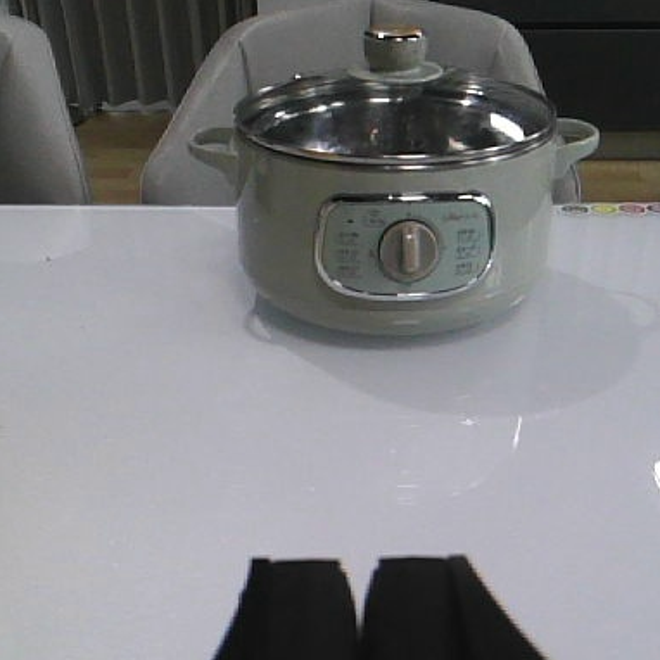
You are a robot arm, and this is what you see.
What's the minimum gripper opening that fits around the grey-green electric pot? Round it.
Something like 26 cm.

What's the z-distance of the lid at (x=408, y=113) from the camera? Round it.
Somewhere near 62 cm.

